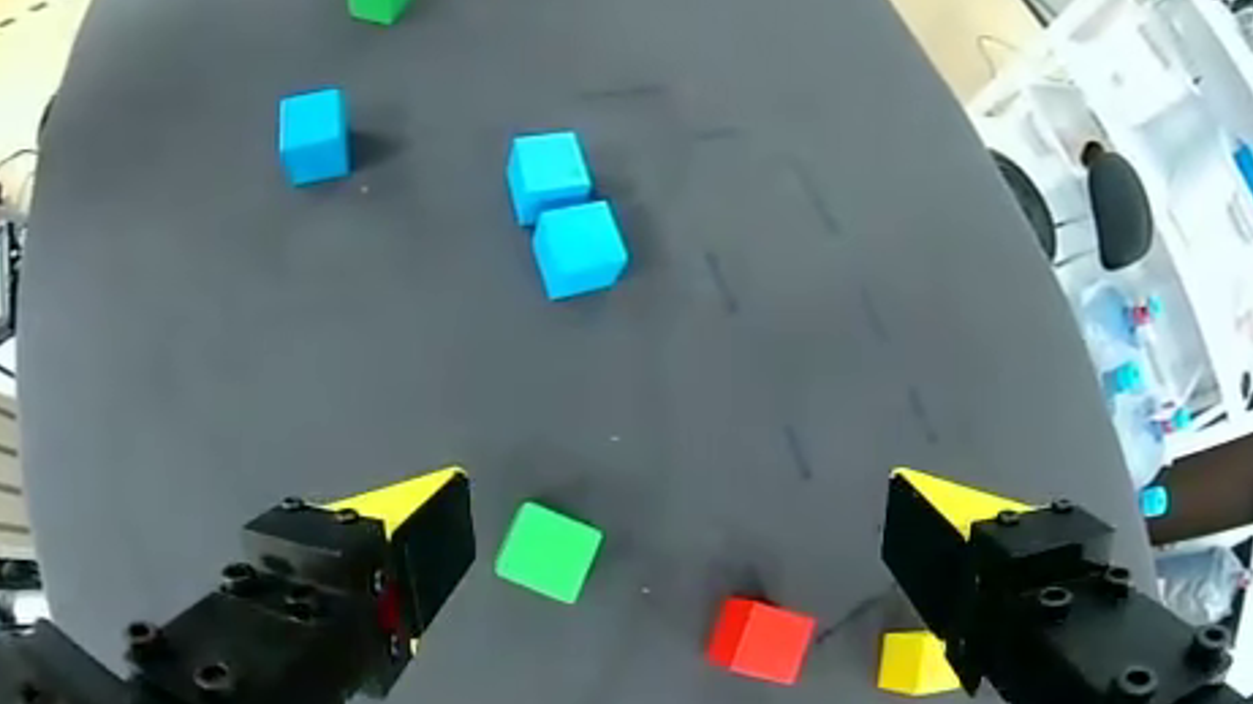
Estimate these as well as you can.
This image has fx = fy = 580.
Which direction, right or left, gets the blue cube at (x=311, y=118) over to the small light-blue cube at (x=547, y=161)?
Right.
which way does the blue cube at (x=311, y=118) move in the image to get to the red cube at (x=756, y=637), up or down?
Down.
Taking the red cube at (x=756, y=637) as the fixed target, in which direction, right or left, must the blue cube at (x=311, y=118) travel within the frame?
Right.
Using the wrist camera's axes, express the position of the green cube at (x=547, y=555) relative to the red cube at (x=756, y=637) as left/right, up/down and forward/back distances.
7.5cm left; 4.2cm up; 1.1cm back.
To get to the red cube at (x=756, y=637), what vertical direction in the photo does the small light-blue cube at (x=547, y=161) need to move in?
Down.
